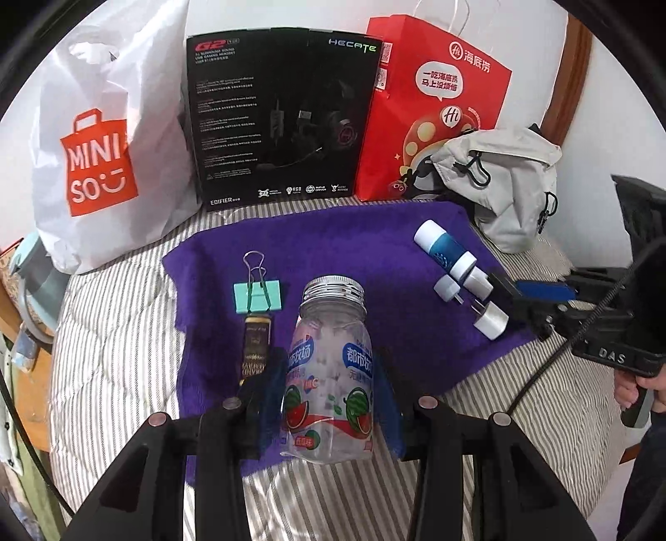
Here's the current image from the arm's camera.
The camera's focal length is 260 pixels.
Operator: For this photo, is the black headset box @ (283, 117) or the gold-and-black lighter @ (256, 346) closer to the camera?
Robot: The gold-and-black lighter
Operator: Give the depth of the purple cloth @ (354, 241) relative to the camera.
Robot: 291mm
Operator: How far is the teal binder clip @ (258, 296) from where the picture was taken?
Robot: 222mm
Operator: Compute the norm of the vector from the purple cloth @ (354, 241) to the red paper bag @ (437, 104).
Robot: 216mm
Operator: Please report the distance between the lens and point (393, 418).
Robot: 76mm
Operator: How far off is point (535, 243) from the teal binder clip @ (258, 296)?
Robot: 424mm
